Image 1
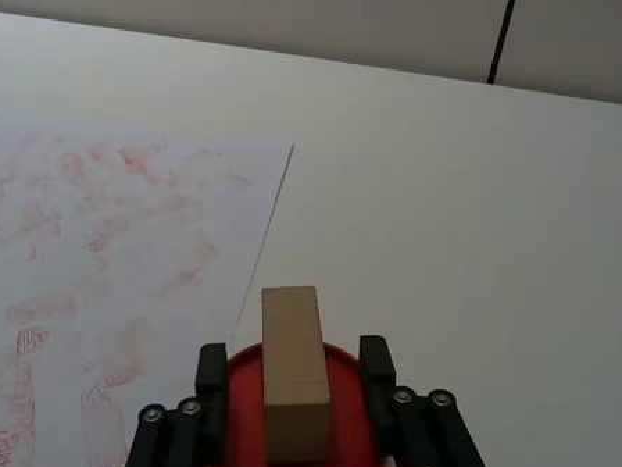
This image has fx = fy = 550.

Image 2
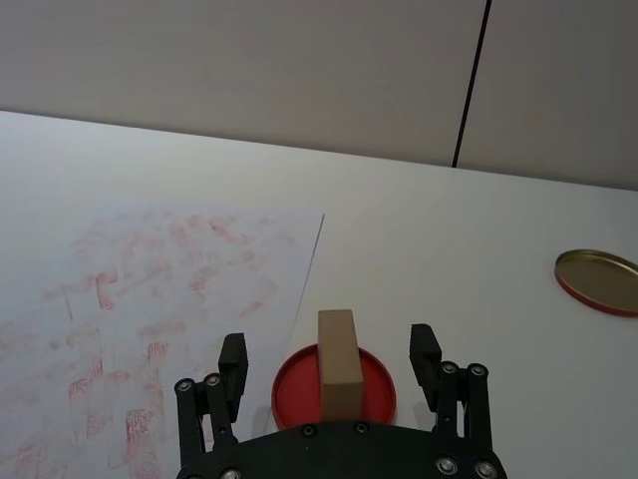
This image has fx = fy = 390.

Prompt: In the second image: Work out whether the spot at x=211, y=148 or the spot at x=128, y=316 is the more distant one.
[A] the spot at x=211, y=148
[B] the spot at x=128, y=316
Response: [A]

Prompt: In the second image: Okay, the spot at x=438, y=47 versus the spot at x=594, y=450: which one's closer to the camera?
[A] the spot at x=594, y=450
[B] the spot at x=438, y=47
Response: [A]

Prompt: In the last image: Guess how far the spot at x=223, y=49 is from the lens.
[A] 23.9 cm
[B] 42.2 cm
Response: [B]

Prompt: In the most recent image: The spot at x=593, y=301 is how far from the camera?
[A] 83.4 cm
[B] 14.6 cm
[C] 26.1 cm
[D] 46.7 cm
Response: [C]

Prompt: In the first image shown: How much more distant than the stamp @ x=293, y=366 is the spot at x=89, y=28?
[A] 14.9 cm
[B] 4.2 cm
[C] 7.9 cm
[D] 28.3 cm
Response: [D]

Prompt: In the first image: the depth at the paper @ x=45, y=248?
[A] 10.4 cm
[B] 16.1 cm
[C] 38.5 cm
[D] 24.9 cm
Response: [D]

